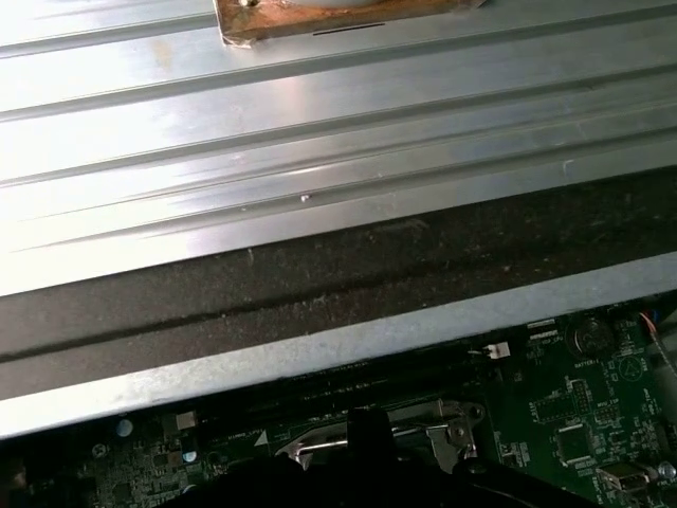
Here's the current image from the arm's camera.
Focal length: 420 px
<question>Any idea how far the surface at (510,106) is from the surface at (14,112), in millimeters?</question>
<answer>286 millimeters</answer>
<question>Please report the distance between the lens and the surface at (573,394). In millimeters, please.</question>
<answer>208 millimeters</answer>
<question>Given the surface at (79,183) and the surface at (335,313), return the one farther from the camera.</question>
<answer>the surface at (79,183)</answer>
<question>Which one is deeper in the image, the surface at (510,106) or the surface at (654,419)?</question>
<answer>the surface at (510,106)</answer>
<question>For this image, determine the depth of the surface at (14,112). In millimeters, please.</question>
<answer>232 millimeters</answer>
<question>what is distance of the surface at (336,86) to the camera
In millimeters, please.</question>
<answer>246 millimeters</answer>
